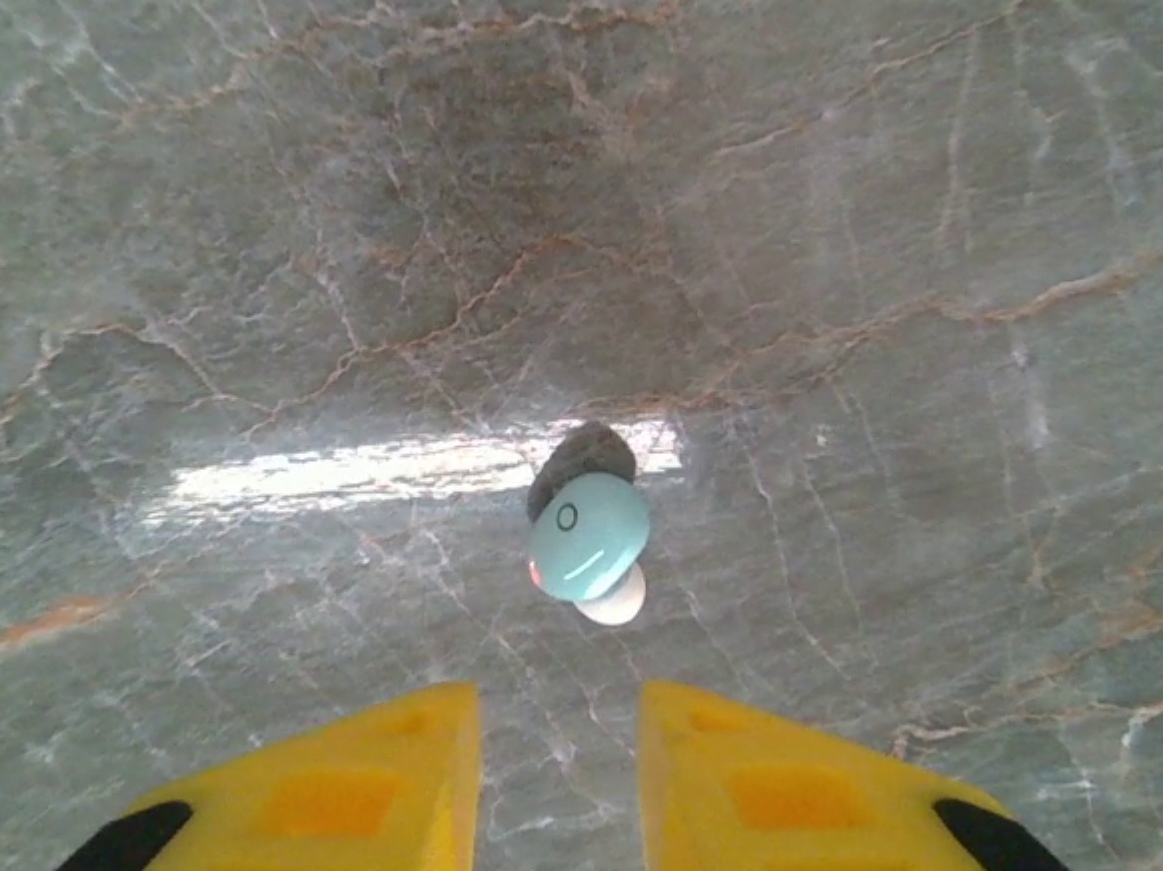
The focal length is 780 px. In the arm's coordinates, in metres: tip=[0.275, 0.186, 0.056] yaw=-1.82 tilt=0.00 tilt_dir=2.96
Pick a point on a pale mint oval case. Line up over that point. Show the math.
Pale mint oval case: at (592, 530)
Where the gripper would land: (560, 579)
Gap right in the picture ≈ 0.005 m
Gap up in the picture ≈ 0.009 m
Picture right, in the arm's axes = (cos(yaw), sin(yaw)) = (cos(-1.82), sin(-1.82)) = (-0.247, -0.969)
Picture up, in the arm's axes = (-sin(yaw), cos(yaw)) = (0.969, -0.247)
Move = gap right × picture right + gap up × picture up = 0.005 × (-0.247, -0.969) + 0.009 × (0.969, -0.247) = (0.007, -0.007) m
Target = tip + move = (0.275, 0.186) + (0.007, -0.007) = (0.282, 0.179) m
Length of the move = √(0.007² + (-0.007)²) = 0.010 m
Already lined up (within 0.02 m)? 0.010 < 0.02, so yes
